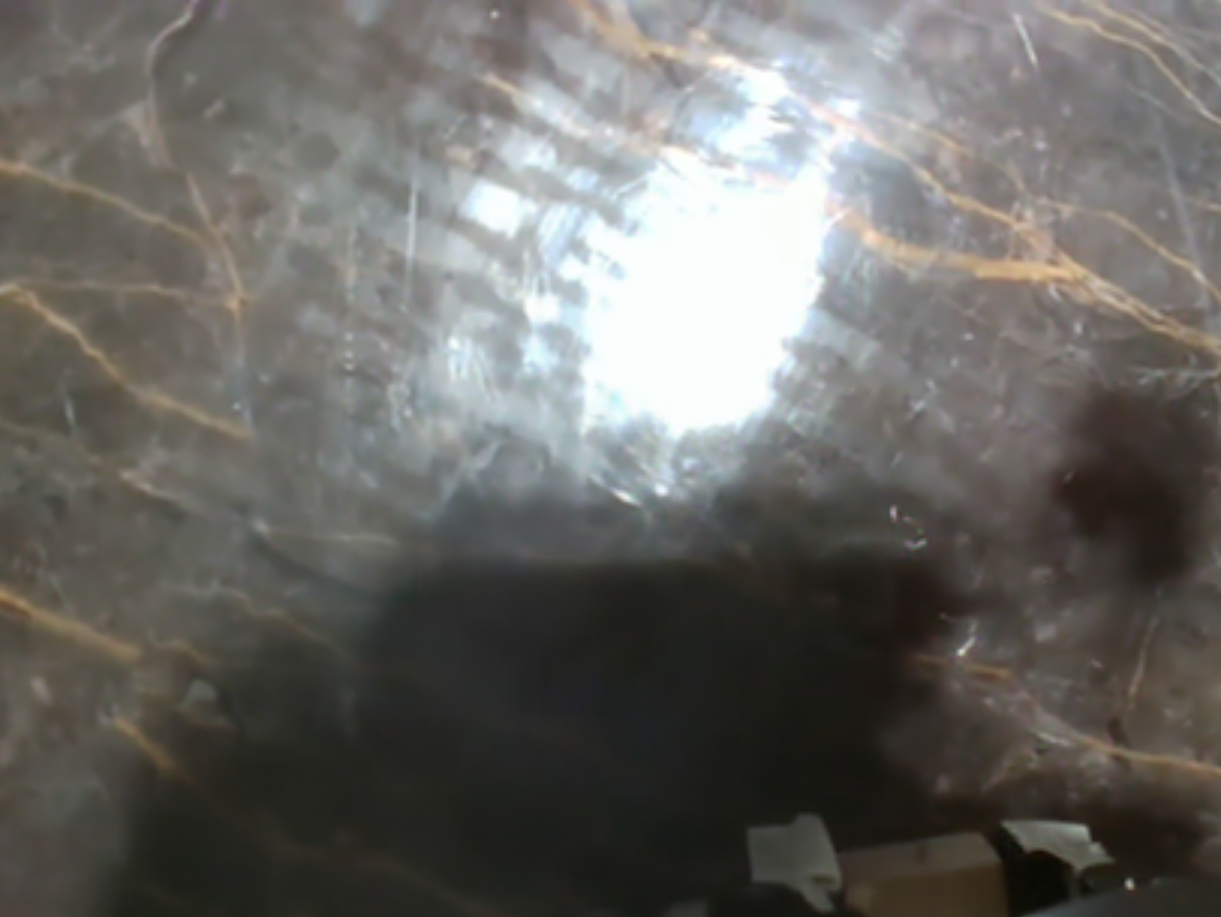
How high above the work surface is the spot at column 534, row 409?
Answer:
Around 0 millimeters
